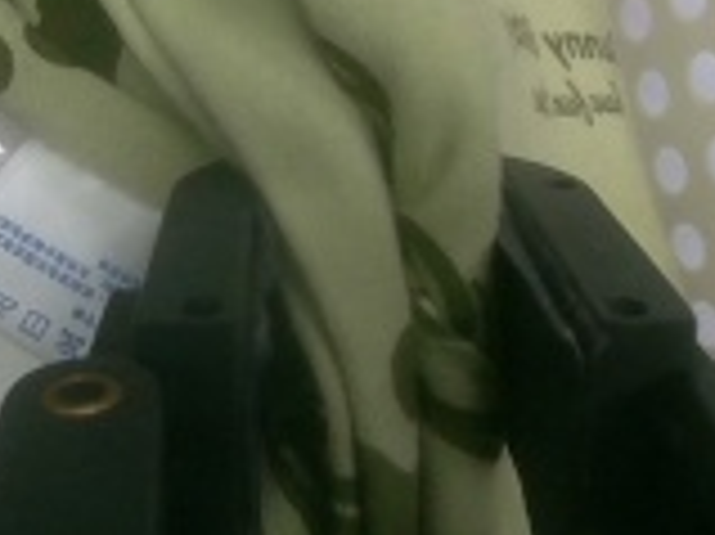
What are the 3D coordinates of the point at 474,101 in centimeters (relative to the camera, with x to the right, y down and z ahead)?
(1.0, -1.4, 8.1)

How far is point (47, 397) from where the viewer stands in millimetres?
71

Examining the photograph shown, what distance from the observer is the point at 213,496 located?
0.074 metres

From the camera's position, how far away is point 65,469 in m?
0.064

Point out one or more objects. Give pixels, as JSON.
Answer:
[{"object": "white label", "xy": [29, 245]}]

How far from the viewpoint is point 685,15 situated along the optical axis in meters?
0.162

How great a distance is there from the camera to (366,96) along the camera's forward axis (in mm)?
80

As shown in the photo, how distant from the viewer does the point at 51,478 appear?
2.49 inches

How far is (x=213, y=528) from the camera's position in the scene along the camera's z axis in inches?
2.91

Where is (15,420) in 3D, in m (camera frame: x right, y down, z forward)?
(-0.024, 0.011, 0.068)

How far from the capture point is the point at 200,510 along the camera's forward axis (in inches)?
2.90
